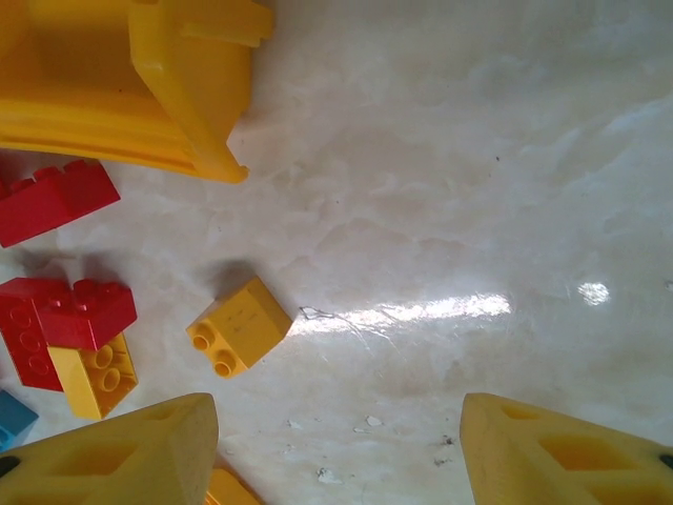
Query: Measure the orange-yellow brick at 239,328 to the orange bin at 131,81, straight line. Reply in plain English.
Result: The orange bin at 131,81 lies at a distance from the orange-yellow brick at 239,328 of about 11.9 centimeters.
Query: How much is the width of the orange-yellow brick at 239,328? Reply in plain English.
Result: Side to side, the width of the orange-yellow brick at 239,328 is about 4.1 centimeters.
